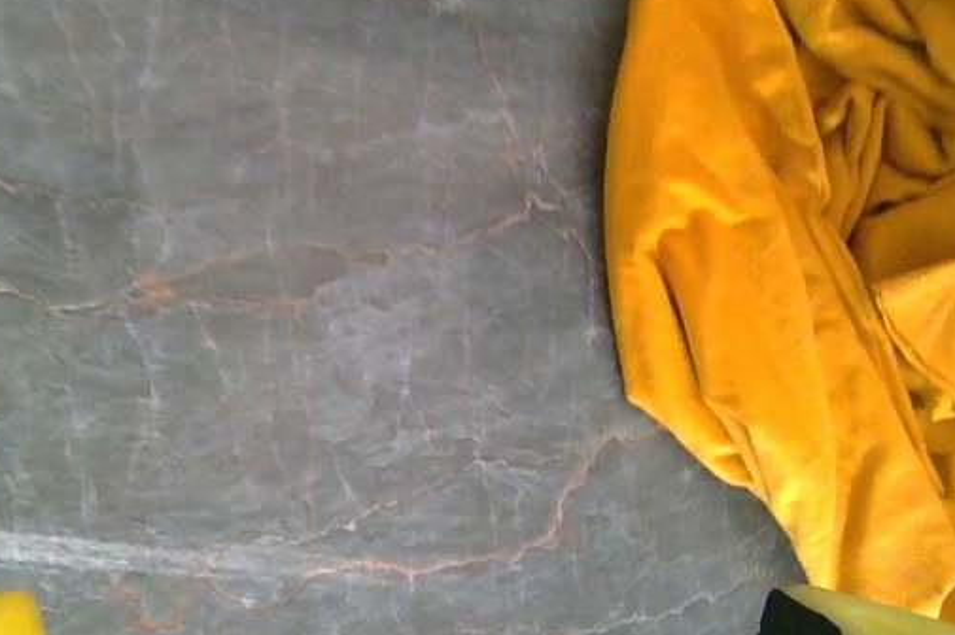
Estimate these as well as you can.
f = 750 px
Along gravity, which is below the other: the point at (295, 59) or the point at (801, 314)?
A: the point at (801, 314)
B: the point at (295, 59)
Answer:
B: the point at (295, 59)
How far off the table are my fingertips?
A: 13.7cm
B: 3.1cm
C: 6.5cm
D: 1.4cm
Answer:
A: 13.7cm
